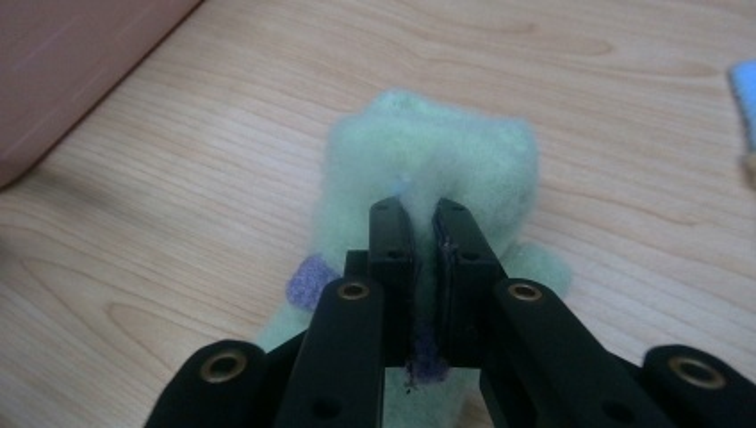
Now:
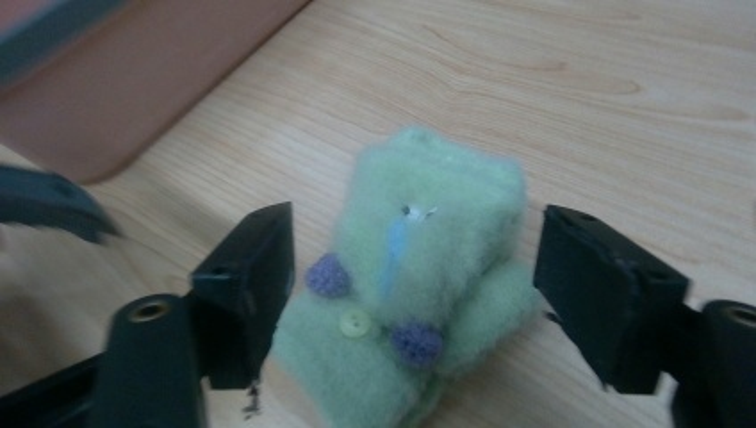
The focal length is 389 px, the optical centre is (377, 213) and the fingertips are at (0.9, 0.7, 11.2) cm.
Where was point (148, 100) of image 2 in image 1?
[49, 85]
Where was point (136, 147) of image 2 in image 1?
[41, 146]
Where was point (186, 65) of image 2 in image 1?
[95, 39]
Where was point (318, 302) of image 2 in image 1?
[304, 321]
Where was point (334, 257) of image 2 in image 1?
[318, 259]
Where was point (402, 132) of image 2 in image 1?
[379, 98]
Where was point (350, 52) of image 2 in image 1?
[298, 20]
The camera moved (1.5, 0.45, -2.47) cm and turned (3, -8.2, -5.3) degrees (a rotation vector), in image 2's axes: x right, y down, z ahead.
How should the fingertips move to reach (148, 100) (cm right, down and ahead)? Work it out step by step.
In image 1: (49, 85)
Lens distortion: small
Without the rotation = (49, 85) rotated by (-3, 8.2, 5.3) degrees = (149, 94)
Shift in y = 94 - 100 = -6 px, too small to triangulate
Estimated depth ≈ 22.9 cm
Right of the camera = (x - centre x) * depth / focal length = (148 - 377) * 22.9 / 389 = -13.5 cm
Down from the camera = (y - centre y) * depth / focal length = (100 - 213) * 22.9 / 389 = -6.7 cm
Offset = (right, down, depth) - fingertips = (-13.5, -6.7, 22.9) - (0.9, 0.7, 11.2) = (-14.4, -7.4, 11.7) cm
Is that point where the fingertips would close? no
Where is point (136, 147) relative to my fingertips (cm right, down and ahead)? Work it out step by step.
In image 1: (41, 146)
Lens distortion: small
Without the rotation = (41, 146) rotated by (-3, 8.2, 5.3) degrees = (136, 147)
Shift in x = 136 - 136 = 0 px, too small to triangulate
Estimated depth ≈ 23.7 cm
Right of the camera = (x - centre x) * depth / focal length = (136 - 377) * 23.7 / 389 = -14.7 cm
Down from the camera = (y - centre y) * depth / focal length = (147 - 213) * 23.7 / 389 = -4.0 cm
Offset = (right, down, depth) - fingertips = (-14.7, -4.0, 23.7) - (0.9, 0.7, 11.2) = (-15.6, -4.7, 12.5) cm
Is that point where the fingertips would close? no
